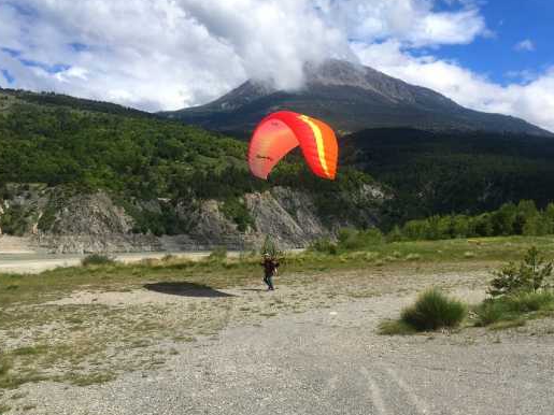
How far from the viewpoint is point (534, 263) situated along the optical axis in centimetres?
1342

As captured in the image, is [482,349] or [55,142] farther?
[55,142]

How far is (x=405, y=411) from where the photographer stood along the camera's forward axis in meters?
6.17

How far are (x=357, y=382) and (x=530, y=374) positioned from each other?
239 cm

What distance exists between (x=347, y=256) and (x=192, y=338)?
64.9 feet

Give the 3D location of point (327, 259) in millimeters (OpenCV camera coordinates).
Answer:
(2974, 3068, 29897)

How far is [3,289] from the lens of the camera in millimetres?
22372

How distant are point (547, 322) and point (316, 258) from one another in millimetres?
21267

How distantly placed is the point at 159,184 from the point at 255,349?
69.2 metres

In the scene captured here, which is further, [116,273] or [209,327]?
[116,273]

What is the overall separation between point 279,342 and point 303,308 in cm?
502

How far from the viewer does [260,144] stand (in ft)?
62.1

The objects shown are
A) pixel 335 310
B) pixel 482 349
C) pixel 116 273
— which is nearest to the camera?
pixel 482 349

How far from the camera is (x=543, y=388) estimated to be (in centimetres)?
655

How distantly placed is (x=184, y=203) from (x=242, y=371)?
216 ft

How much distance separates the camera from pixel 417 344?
9.58 metres

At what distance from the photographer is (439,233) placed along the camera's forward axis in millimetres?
44964

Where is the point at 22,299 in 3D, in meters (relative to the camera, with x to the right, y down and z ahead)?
(-9.78, 3.53, 19.46)

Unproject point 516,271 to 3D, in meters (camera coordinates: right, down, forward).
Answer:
(6.38, 1.70, 13.54)

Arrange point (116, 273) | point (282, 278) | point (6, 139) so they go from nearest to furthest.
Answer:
point (282, 278), point (116, 273), point (6, 139)

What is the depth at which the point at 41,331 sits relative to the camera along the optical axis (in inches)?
530

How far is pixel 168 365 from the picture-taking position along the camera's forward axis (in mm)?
9302

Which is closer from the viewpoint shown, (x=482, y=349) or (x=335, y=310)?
(x=482, y=349)
